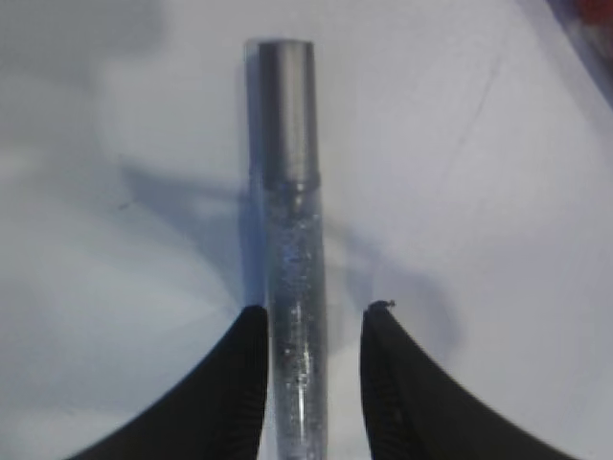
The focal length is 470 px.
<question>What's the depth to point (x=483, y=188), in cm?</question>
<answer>12.0 cm.</answer>
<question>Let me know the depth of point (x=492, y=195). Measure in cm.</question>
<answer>12.1 cm.</answer>
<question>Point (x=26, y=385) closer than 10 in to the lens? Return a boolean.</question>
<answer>True</answer>
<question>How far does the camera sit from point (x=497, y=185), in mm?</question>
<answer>121 mm.</answer>
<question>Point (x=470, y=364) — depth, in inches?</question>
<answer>5.4 in.</answer>
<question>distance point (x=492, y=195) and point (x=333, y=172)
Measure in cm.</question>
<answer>4.2 cm.</answer>
